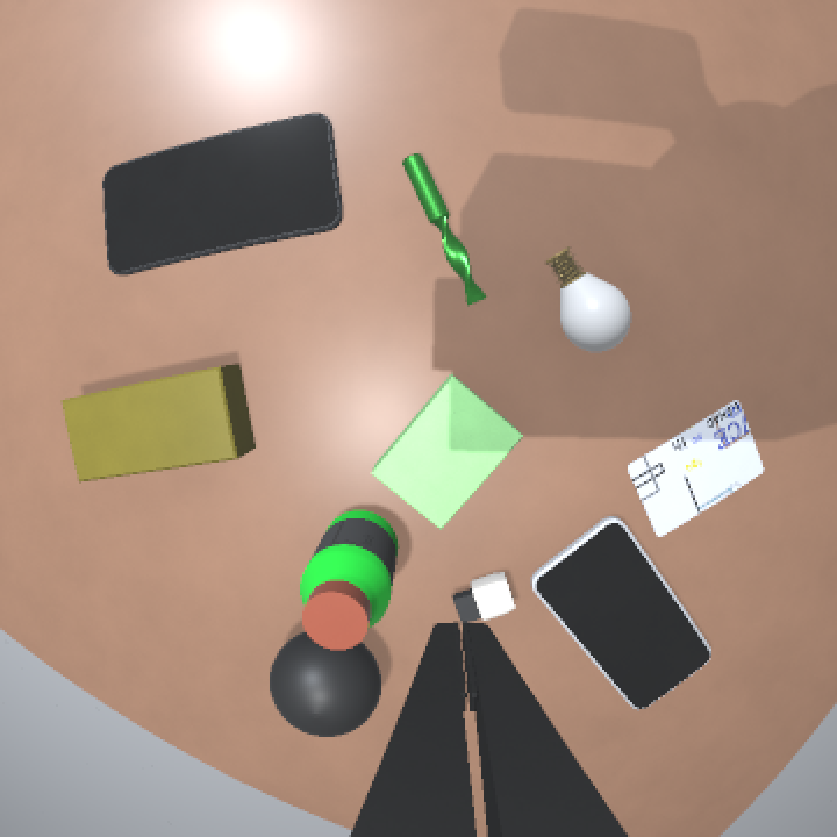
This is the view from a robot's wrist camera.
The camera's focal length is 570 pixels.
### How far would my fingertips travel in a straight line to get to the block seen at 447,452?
17.0 cm in a straight line.

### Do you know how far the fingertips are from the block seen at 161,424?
Something like 22.7 cm.

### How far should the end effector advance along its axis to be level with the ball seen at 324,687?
I'd say 13.5 cm.

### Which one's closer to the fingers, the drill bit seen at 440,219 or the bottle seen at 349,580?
Closest is the bottle.

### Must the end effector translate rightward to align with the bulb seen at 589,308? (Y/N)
Y

